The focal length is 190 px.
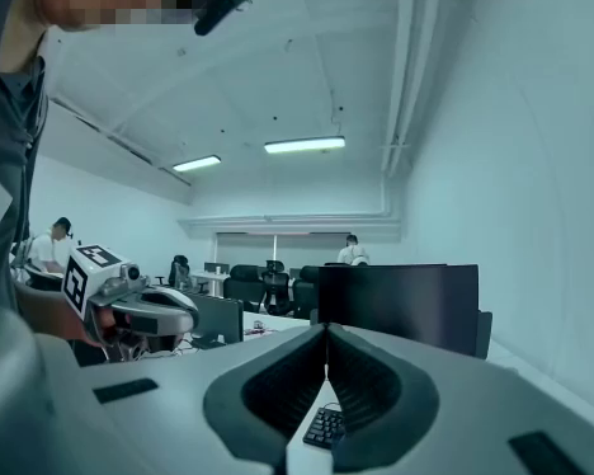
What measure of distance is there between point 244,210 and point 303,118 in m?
2.439

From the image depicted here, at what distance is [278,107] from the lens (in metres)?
2.578

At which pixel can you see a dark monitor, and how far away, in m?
(400, 302), 0.607 m

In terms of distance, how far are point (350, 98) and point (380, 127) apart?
2.496 ft

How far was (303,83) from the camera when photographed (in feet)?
6.868

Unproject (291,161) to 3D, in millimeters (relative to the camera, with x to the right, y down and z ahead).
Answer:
(-154, -1645, 4013)

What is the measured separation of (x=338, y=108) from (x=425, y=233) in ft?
7.285

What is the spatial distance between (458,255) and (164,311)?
6.178 feet

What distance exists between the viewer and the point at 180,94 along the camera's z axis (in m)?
2.306

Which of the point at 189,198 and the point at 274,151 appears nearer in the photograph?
the point at 274,151

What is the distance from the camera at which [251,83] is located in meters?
2.144

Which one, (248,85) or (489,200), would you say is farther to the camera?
(248,85)

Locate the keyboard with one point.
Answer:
(326, 424)

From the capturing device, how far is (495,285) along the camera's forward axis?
779 mm

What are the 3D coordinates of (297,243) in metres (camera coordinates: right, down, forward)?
(0.011, 0.130, 4.296)

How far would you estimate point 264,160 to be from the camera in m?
4.098

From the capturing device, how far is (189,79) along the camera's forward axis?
6.699 ft

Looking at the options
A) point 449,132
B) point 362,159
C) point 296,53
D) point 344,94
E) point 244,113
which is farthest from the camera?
point 362,159

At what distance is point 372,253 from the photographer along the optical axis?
358.8cm
